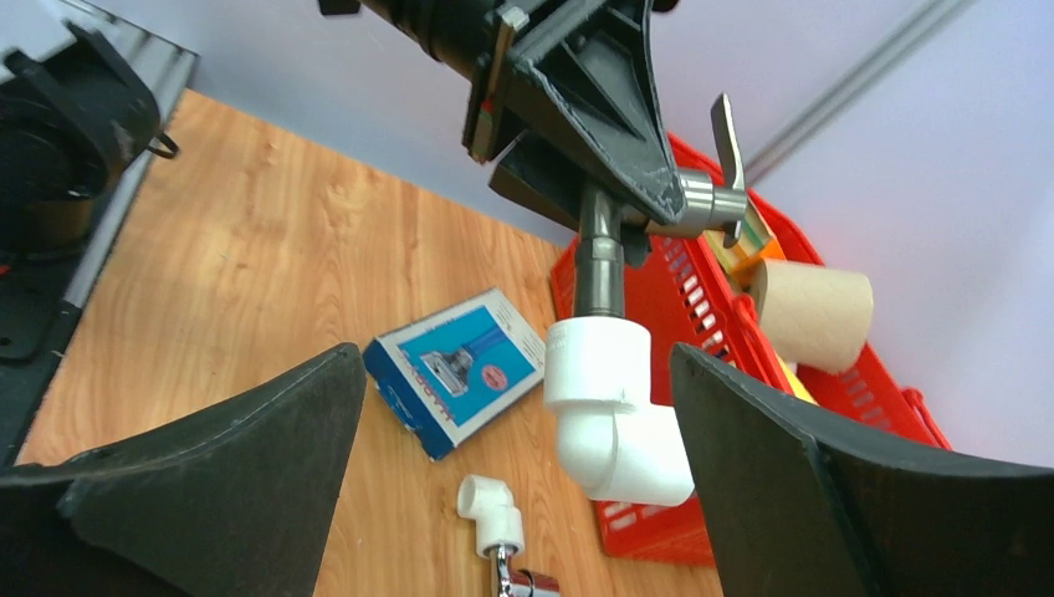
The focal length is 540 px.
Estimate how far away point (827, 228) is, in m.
0.729
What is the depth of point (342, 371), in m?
0.135
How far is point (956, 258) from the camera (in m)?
0.598
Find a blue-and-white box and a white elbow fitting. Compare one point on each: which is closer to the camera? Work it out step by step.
Blue-and-white box: pixel (455, 366), depth ≈ 49.5 cm
White elbow fitting: pixel (620, 444), depth ≈ 16.7 cm
Compare the depths: 16.7 < 49.5
Closer: white elbow fitting
